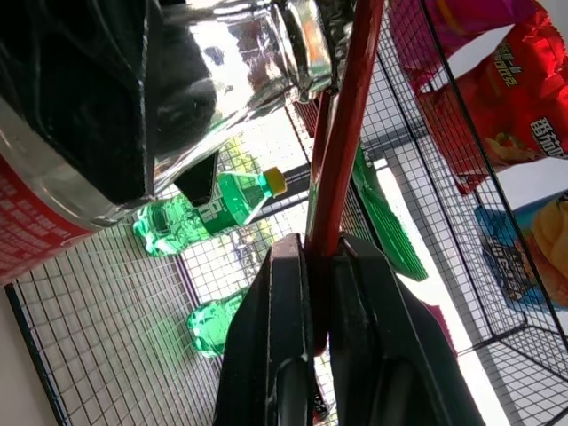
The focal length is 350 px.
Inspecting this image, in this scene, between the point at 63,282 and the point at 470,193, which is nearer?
the point at 63,282

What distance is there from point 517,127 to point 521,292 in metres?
0.210

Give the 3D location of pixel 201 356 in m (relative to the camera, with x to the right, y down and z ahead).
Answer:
(-0.083, 0.152, 0.367)

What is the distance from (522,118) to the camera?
34.1cm

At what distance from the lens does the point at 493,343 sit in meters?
0.538

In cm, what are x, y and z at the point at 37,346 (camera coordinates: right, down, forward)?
(-12.0, 6.7, 17.1)

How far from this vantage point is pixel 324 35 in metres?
0.081

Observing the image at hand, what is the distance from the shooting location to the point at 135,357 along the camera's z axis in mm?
247

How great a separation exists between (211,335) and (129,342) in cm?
13.2

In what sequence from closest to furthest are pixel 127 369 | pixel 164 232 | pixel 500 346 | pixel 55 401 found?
pixel 55 401 < pixel 127 369 < pixel 164 232 < pixel 500 346

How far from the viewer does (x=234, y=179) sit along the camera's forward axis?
35.1 centimetres

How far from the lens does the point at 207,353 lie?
1.220 ft

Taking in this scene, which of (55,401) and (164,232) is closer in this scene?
(55,401)

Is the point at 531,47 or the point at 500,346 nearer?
the point at 531,47

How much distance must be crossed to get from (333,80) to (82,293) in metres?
0.210

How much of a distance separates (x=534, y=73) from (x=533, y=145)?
0.232ft

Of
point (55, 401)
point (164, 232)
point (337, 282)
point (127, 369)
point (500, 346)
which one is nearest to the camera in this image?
point (337, 282)

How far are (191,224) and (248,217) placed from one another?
57 millimetres

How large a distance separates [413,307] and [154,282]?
307 mm

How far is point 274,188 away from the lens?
35.6 centimetres

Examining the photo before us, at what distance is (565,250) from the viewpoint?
34.0 cm

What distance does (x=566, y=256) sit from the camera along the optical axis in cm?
34.0

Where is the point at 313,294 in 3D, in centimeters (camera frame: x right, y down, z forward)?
(0.8, 1.9, 8.2)
